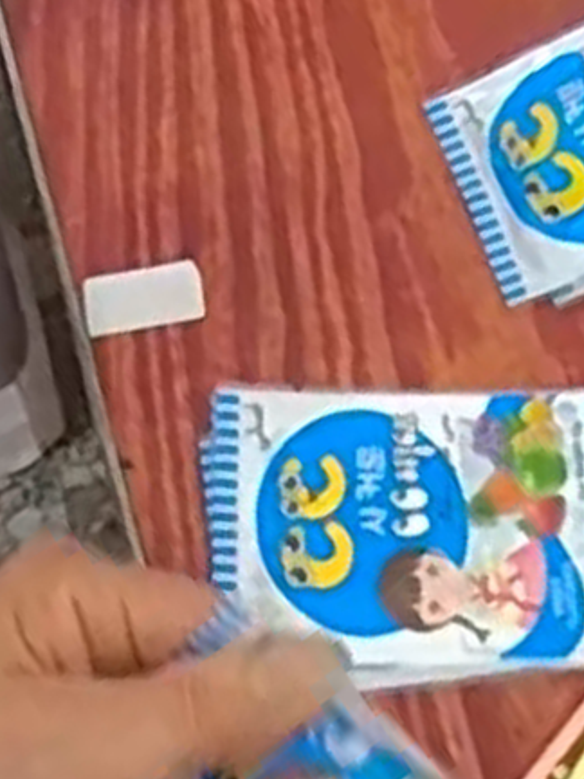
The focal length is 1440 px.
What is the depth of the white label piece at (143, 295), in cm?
39.8
